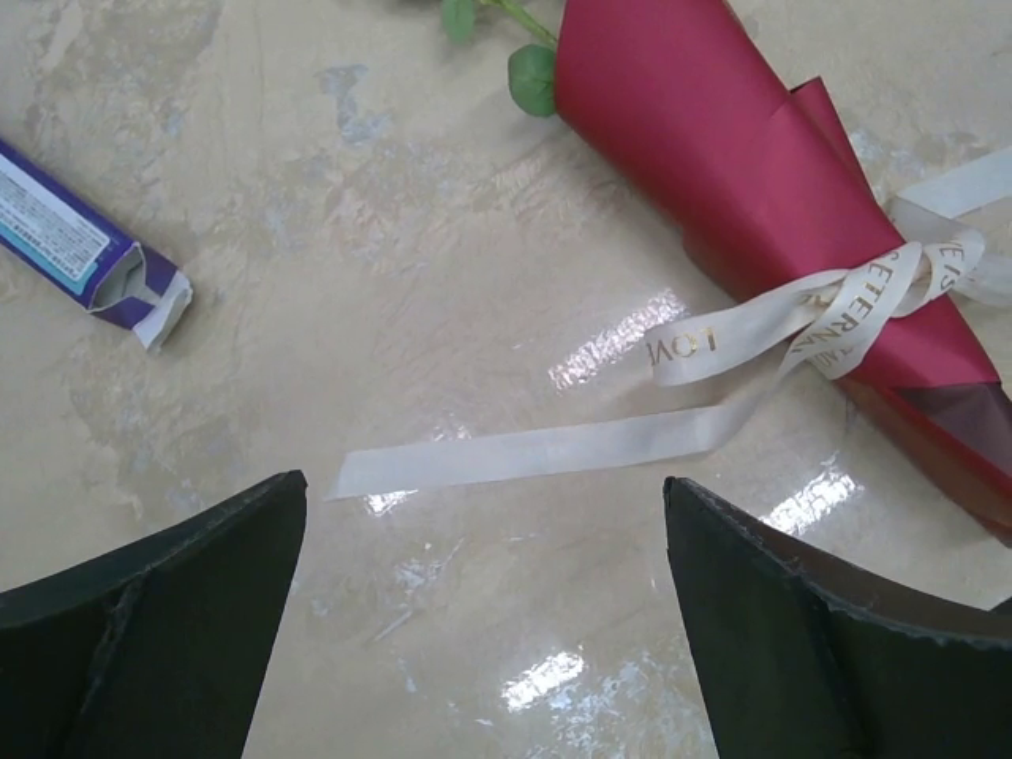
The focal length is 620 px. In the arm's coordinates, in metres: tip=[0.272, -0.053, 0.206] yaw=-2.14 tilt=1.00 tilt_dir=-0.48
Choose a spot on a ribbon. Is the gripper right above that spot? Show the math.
Ribbon: at (842, 307)
Spot straight below the gripper: (545, 481)
Offset right in the image: about 0.130 m
Offset up in the image: about 0.071 m
Image right, in the arm's axes = (cos(yaw), sin(yaw)) = (cos(-2.14), sin(-2.14)) = (-0.539, -0.842)
Image up, in the arm's axes = (-sin(yaw), cos(yaw)) = (0.842, -0.539)
Move = offset right * image right + offset up * image up = 0.130 * (-0.539, -0.842) + 0.071 * (0.842, -0.539) = (-0.010, -0.148) m
Target = tip + move = (0.272, -0.053) + (-0.010, -0.148) = (0.262, -0.201) m
Length of the move = sqrt((-0.010)^2 + (-0.148)^2) = 0.148 m
Lined up (within 0.02 m)? 0.148 >= 0.02, so no
